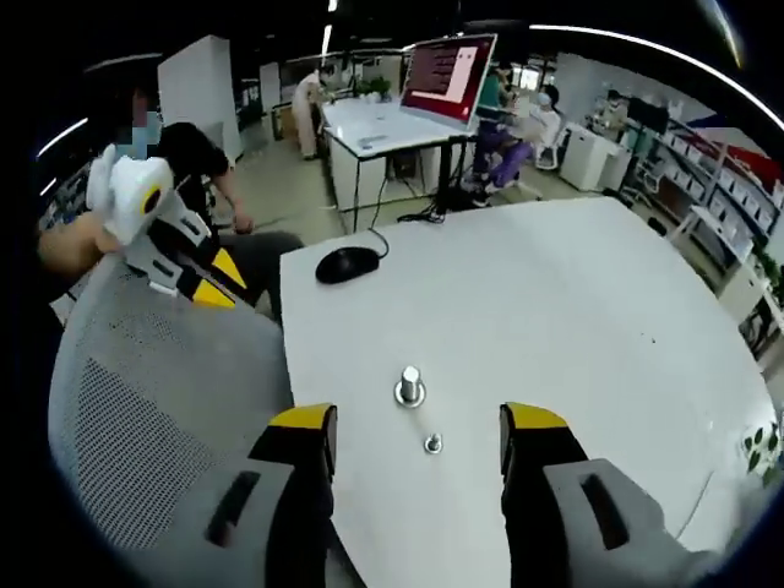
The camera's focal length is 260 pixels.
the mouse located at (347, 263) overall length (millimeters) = 110
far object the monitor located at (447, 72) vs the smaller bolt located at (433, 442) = monitor
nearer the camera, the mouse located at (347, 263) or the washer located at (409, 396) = washer
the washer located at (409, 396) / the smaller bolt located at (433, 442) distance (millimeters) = 61
